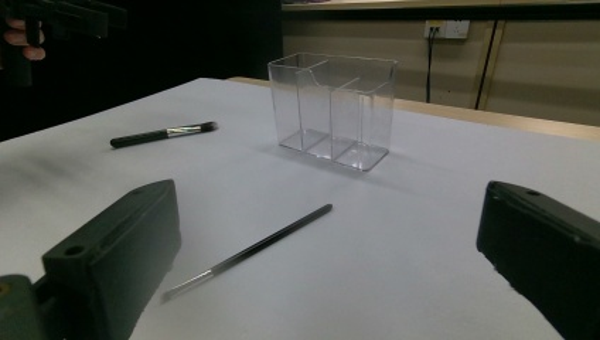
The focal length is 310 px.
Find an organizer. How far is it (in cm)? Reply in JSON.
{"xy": [331, 89], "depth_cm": 29.5}
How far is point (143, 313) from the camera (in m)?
0.20
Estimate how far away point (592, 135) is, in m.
0.40
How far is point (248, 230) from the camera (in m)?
0.26
